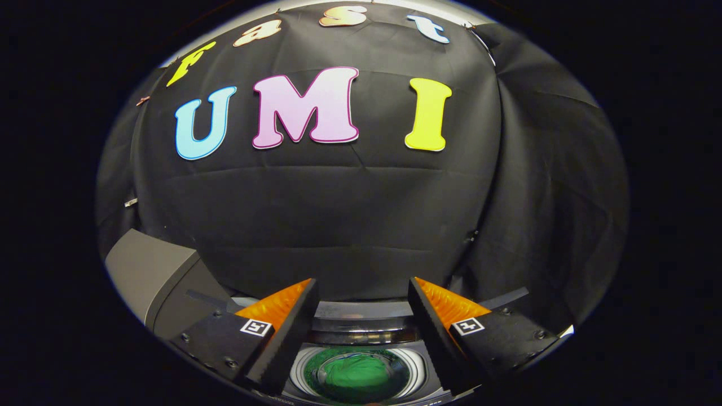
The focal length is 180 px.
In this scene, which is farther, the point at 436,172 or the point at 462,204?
the point at 462,204

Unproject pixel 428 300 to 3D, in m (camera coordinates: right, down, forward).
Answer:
(0.042, 0.069, 0.105)

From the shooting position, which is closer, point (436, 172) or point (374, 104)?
point (374, 104)

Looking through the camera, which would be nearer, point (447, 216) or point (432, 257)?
point (447, 216)

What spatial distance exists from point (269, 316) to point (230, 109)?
0.69 metres

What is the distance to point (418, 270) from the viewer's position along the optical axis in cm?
84.1

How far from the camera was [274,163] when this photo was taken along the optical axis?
52.9 cm

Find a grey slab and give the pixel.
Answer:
(149, 270)

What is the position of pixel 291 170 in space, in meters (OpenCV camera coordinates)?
(-0.240, -0.148, 0.549)

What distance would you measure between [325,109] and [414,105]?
282 mm

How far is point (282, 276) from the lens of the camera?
74.0 cm

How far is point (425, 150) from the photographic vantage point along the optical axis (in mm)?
574

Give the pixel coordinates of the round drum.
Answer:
[414,367]

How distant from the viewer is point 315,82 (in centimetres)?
41.6

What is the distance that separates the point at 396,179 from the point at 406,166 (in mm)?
61

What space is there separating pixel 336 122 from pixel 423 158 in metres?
0.32

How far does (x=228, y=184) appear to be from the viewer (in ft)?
1.72

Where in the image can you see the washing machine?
(361, 313)

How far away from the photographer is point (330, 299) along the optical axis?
85.4 centimetres

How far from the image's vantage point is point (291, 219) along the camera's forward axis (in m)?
0.62
